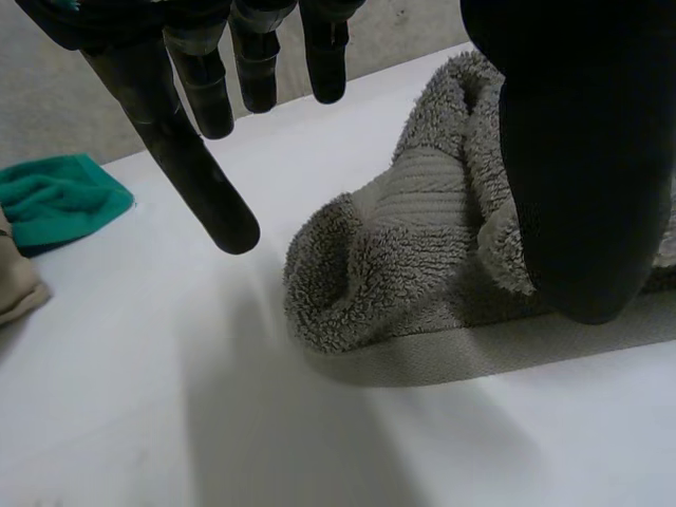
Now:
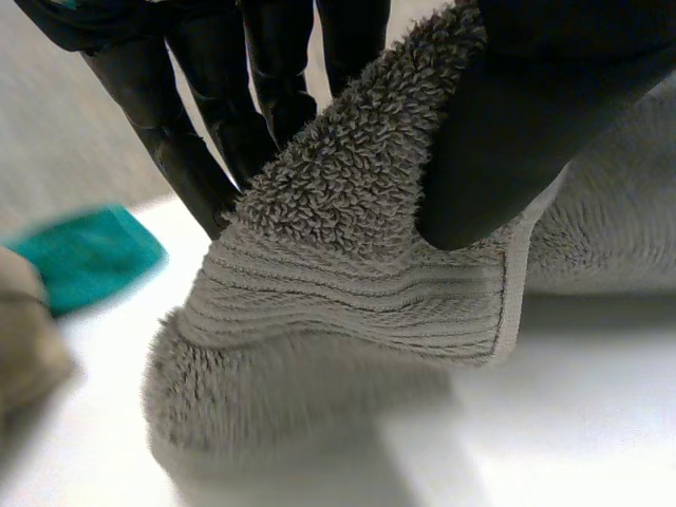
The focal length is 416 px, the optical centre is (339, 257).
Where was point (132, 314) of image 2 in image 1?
[104, 251]
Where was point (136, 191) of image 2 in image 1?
[104, 147]
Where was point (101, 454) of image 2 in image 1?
[81, 359]
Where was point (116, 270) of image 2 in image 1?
[88, 214]
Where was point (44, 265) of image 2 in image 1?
[9, 205]
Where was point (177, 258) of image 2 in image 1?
[147, 203]
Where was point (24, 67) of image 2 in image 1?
out of view
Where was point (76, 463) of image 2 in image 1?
[57, 367]
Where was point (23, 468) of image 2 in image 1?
[8, 374]
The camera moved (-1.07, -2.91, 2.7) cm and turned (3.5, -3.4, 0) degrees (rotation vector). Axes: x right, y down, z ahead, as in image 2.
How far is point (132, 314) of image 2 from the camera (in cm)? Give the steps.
In image 1: (104, 251)
Lens distortion: small
With the camera's turn undone = (104, 251) rotated by (-3.5, 3.4, 0) degrees = (135, 276)
Disparity in y = 276 - 314 = -38 px
Pixels from centre = 276 - 257 = 19 px
Depth = (focal length * move down - pixels from centre * move ahead) / disparity = (416 * (-2.91) - 19 * 2.7) / (-38) = (-1210.56 - 51.3) / (-38) = -1261.86 / (-38) = 33.2 cm
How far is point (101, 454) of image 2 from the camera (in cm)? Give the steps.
In image 1: (81, 359)
Lens distortion: small
With the camera's turn undone = (81, 359) rotated by (-3.5, 3.4, 0) degrees = (110, 382)
Disparity in y = 382 - 454 = -72 px
Pixels from centre = 382 - 257 = 125 px
Depth = (focal length * move down - pixels from centre * move ahead) / disparity = (416 * (-2.91) - 125 * 2.7) / (-72) = (-1210.56 - 337.5) / (-72) = -1548.06 / (-72) = 21.5 cm
